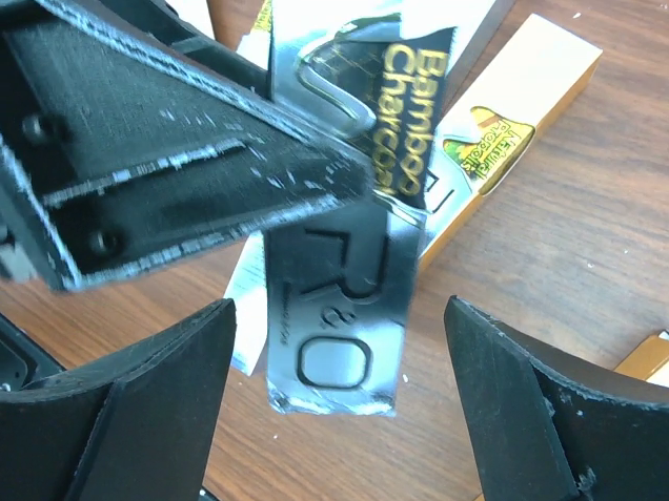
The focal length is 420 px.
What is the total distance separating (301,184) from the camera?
0.111 metres

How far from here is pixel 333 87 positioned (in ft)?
0.357

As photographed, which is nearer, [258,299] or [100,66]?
[100,66]

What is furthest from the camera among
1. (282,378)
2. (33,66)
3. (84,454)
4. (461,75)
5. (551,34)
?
(461,75)

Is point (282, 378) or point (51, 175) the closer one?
point (51, 175)

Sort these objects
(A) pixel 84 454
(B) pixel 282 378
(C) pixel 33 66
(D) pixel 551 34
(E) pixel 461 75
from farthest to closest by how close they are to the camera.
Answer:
(E) pixel 461 75, (D) pixel 551 34, (B) pixel 282 378, (C) pixel 33 66, (A) pixel 84 454

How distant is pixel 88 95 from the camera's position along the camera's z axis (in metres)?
0.098

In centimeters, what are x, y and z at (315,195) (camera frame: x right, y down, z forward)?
(-0.5, -1.5, 11.3)

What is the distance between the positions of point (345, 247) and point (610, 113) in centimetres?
23.3

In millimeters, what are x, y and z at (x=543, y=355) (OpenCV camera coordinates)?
(46, 23, 89)

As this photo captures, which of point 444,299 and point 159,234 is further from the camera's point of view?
point 444,299

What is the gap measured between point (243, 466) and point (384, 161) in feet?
0.953

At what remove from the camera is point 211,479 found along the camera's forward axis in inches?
12.79

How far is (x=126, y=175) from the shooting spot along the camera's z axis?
104 millimetres

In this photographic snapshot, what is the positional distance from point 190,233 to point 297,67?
5.1 centimetres

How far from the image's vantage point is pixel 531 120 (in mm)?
237

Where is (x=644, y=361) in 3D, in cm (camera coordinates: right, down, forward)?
(17.1, 6.2, 22.2)

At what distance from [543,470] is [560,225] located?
0.221 m

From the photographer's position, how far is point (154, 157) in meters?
0.105

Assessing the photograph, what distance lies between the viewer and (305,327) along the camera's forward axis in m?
0.137

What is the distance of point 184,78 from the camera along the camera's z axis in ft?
0.319

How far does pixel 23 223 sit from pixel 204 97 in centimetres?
5.1

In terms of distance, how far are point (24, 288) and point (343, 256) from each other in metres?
0.429
